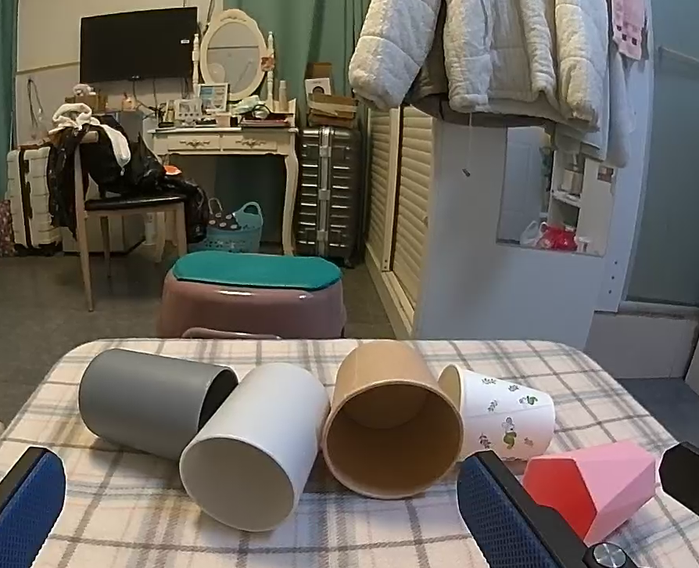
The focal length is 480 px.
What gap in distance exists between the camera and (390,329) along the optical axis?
1.85 metres

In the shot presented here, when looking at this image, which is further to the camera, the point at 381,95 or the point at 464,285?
the point at 464,285

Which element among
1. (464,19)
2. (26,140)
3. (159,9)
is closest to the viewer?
(464,19)

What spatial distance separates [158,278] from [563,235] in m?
1.76

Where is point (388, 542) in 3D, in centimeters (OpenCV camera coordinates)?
(2.9, 15.3, 25.9)

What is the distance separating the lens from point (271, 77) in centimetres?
250.1

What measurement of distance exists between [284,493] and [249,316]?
55.6 cm

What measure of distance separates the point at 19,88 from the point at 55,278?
4.961ft

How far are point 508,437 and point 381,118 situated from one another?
7.052 feet

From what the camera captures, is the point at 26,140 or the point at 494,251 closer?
the point at 494,251

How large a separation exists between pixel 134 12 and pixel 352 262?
1.97 meters

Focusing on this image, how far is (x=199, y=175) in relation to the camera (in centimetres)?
252.0

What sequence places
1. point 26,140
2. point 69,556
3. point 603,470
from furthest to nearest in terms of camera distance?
point 26,140 > point 603,470 > point 69,556

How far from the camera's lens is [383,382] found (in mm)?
277

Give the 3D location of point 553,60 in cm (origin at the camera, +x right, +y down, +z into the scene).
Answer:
(50.9, -52.9, 99.2)

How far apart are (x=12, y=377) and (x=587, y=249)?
6.137ft

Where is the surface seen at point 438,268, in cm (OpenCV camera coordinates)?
(25.1, -4.4, 134.6)

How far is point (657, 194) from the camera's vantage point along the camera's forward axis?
4.562 feet

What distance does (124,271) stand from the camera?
7.304 feet

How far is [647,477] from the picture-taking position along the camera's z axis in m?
0.26

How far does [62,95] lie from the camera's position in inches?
97.77

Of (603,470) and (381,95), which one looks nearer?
(603,470)

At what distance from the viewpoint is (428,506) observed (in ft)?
0.96
